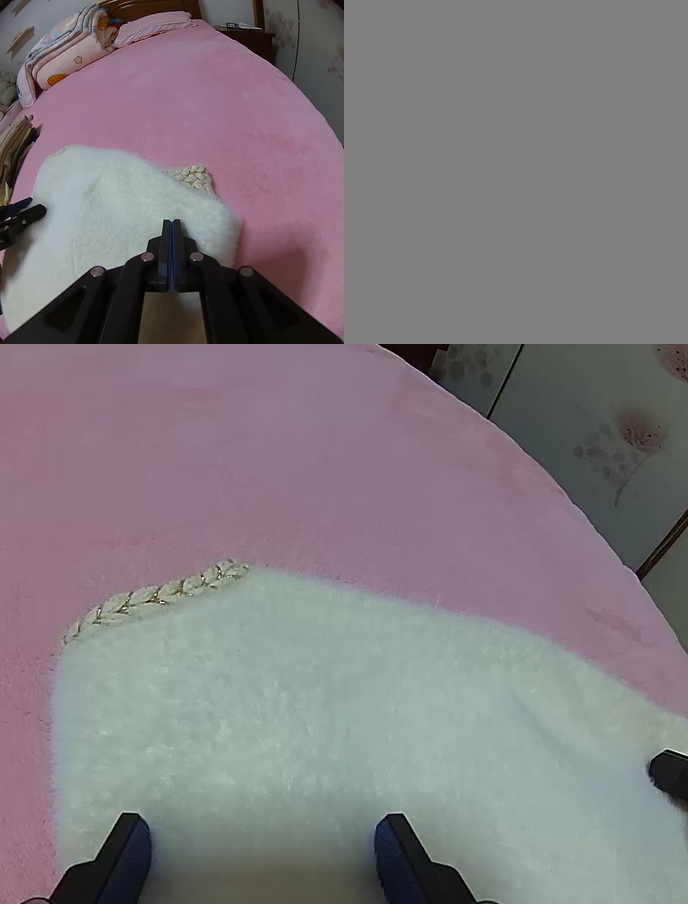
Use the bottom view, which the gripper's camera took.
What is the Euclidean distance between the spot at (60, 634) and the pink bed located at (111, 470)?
144 mm.
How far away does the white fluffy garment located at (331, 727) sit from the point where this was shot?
147 mm.
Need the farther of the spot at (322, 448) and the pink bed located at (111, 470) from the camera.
The spot at (322, 448).
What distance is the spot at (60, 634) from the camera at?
171 mm.
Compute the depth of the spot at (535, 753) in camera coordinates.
171 mm.
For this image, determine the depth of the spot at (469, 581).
286 mm.
